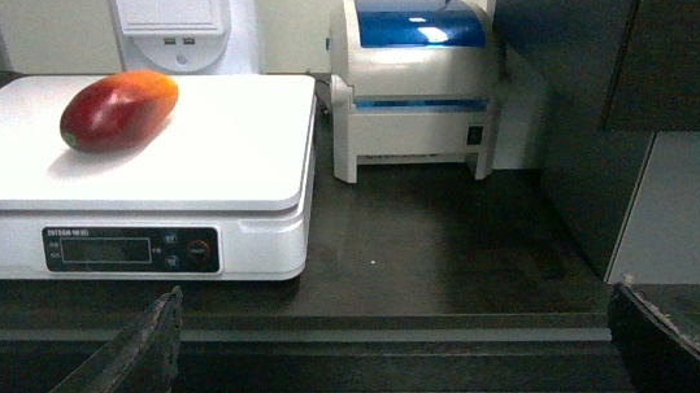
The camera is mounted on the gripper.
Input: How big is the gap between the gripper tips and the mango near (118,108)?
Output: About 36.5 centimetres
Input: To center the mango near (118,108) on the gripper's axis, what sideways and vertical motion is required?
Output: 18.7 centimetres left; 8.0 centimetres down
